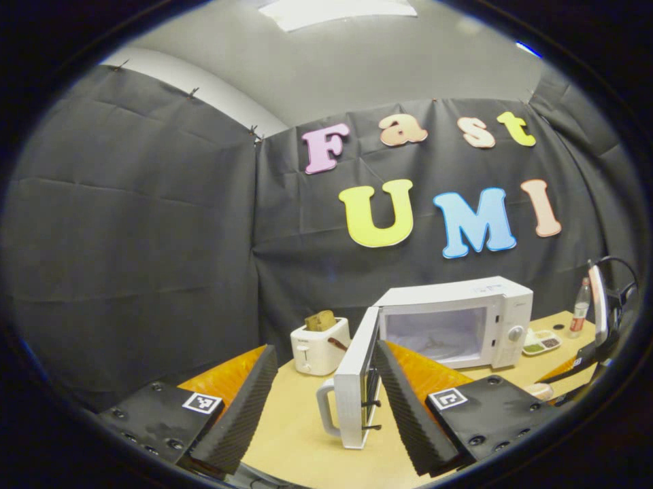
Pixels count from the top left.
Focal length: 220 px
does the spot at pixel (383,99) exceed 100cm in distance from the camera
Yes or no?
yes
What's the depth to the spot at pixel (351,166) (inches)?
about 43.6in
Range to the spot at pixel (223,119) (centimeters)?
about 110.0cm
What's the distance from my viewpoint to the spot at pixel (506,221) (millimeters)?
about 745mm
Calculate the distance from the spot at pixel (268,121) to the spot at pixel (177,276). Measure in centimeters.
about 269.8cm
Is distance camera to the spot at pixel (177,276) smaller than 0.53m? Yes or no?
no
